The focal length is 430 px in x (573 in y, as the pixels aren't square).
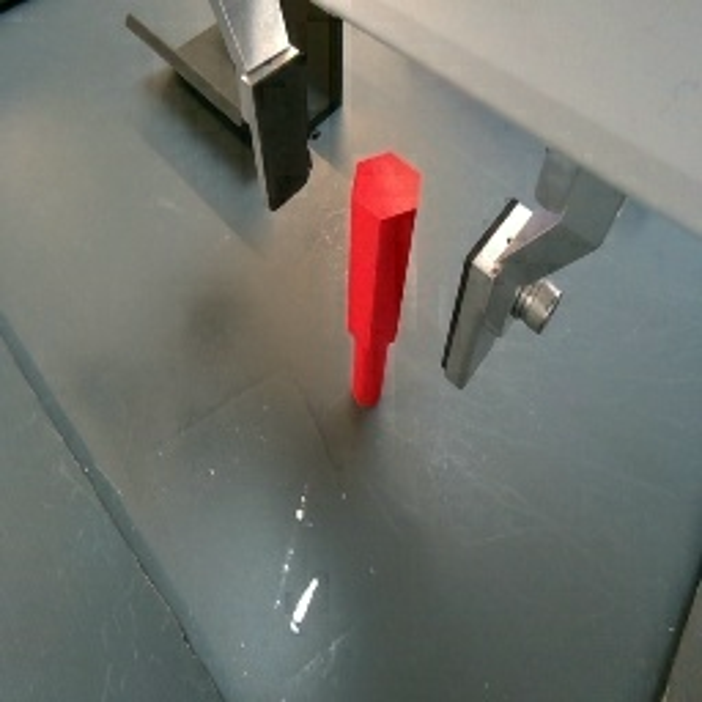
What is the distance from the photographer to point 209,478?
19.6 cm

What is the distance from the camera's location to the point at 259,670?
16.5 cm

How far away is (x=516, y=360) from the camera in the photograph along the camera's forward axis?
22.2cm

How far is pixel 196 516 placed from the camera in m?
0.189

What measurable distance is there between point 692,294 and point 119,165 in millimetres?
353

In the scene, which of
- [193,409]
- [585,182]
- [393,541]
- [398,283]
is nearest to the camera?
[585,182]

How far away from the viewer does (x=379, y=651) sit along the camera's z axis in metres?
0.168

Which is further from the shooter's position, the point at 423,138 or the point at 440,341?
the point at 423,138

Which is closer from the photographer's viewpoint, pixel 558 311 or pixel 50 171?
pixel 558 311

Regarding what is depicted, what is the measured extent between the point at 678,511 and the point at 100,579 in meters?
0.248

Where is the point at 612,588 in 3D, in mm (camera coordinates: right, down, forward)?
(113, 75, 178)

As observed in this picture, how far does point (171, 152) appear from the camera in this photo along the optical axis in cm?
28.5

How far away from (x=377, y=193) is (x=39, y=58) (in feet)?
1.120

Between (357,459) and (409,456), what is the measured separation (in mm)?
25

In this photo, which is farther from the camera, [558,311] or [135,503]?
[558,311]

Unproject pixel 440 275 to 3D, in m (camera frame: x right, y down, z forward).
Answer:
(0.055, -0.032, 0.244)

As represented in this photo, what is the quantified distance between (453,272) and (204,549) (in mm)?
169

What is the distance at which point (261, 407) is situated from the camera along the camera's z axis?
211mm

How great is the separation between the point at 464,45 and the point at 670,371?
8.48 inches

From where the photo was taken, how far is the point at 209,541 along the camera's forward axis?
0.185 metres

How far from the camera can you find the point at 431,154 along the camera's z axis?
0.285 metres

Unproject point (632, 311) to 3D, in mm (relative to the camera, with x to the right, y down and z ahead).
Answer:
(160, -16, 235)

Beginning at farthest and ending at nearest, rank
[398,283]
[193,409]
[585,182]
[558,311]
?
[558,311] → [193,409] → [398,283] → [585,182]
